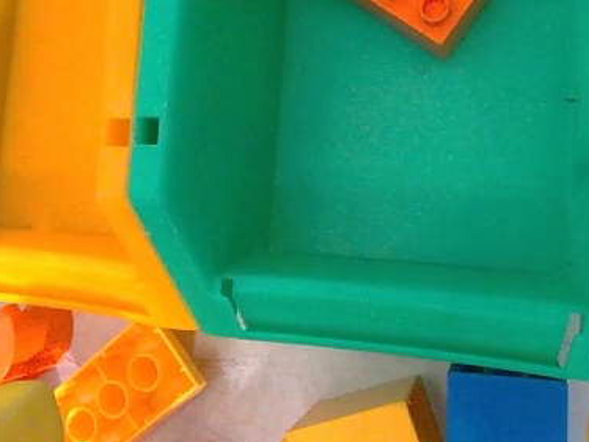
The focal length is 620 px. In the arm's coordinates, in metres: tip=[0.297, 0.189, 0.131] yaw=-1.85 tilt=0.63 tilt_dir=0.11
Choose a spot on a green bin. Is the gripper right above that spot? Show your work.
Green bin: pixel (399, 302)
Spot straight below the gripper: (399, 338)
Offset right in the image ≈ 0.002 m
Offset up in the image ≈ 0.010 m
Image right, in the arm's axes = (cos(yaw), sin(yaw)) = (cos(-1.85), sin(-1.85)) = (-0.276, -0.961)
Image up, in the arm's axes = (-sin(yaw), cos(yaw)) = (0.961, -0.276)
Move = offset right × image right + offset up × image up = 0.002 × (-0.276, -0.961) + 0.010 × (0.961, -0.276) = (0.009, -0.005) m
Target = tip + move = (0.297, 0.189) + (0.009, -0.005) = (0.306, 0.184) m
Length of the move = √(0.009² + (-0.005)²) = 0.010 m
Lined up (within 0.02 m)? 0.010 < 0.02, so yes
